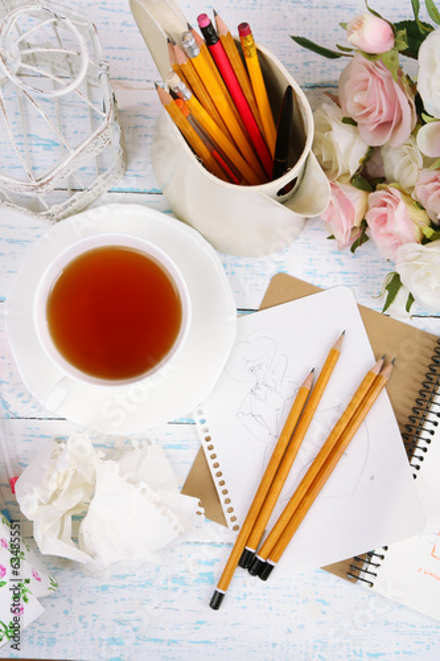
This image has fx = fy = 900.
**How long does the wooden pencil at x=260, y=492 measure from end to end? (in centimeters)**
17.6 cm

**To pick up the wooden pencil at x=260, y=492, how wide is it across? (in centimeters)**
0.6 cm

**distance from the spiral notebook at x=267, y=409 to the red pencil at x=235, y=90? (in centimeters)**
22.1 cm

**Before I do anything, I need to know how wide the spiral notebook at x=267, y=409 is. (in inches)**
5.2 in

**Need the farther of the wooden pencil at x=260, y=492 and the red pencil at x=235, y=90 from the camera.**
the wooden pencil

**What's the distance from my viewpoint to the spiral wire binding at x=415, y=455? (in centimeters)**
62.8 cm

